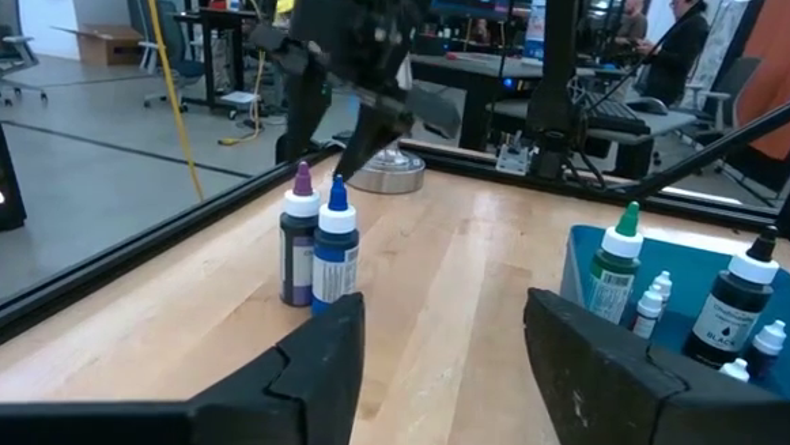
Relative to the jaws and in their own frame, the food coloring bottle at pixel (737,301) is 0.232 metres right, 0.104 metres down and 0.181 metres forward.
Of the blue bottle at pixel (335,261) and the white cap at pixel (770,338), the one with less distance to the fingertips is the blue bottle.
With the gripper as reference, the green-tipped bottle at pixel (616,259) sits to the right.
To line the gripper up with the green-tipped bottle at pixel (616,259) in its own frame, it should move 0.150 metres right and 0.080 metres down.
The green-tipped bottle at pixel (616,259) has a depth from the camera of 0.326 metres.
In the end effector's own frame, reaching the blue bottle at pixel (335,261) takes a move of 0.060 metres left, 0.083 metres down and 0.202 metres forward.
